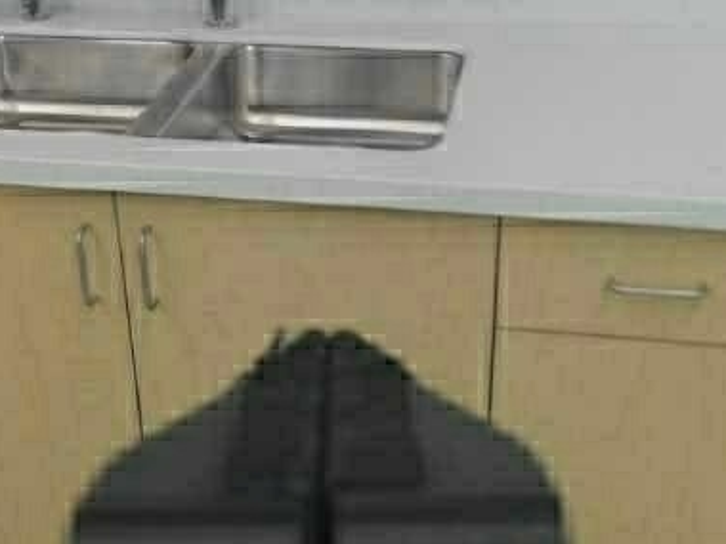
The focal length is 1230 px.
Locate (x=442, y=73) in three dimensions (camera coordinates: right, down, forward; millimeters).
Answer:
(106, -267, 1650)

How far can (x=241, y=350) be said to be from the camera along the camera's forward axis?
4.642ft

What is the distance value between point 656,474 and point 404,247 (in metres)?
0.397

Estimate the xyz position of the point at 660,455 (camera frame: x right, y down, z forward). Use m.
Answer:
(0.336, 0.208, 1.379)

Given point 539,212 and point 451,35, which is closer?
point 539,212

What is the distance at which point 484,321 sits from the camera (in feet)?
4.392

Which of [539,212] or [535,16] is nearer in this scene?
[539,212]

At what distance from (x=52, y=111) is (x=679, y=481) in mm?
1012

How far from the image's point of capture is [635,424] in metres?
1.366

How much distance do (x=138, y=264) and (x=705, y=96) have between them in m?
0.702

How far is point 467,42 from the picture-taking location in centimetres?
167.5

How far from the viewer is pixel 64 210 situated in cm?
137.3

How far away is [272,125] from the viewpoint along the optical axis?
1.722 metres

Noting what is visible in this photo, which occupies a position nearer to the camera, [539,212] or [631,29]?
[539,212]

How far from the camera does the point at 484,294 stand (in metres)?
1.322

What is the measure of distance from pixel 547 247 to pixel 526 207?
0.060 metres

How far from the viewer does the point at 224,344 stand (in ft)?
4.655

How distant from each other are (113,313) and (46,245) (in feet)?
0.359

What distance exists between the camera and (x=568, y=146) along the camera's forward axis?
4.382 ft

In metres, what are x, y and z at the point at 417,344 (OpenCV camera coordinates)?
(0.061, 0.081, 1.367)

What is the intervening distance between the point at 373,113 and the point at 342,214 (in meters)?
0.425
